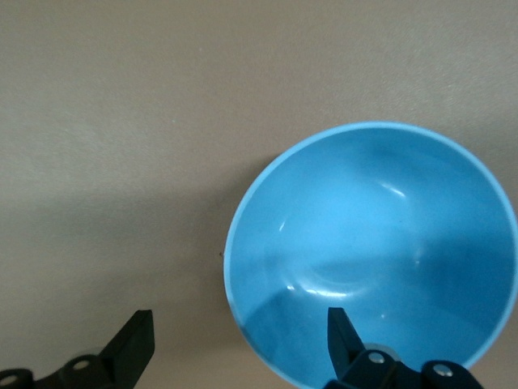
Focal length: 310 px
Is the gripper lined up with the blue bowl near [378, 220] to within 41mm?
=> Nope.
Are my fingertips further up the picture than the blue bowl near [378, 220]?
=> Nope.
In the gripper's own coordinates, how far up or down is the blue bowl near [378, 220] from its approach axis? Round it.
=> 2in up.
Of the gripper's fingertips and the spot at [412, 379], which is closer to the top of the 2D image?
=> The gripper's fingertips.
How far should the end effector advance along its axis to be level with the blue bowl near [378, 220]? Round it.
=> 1in.
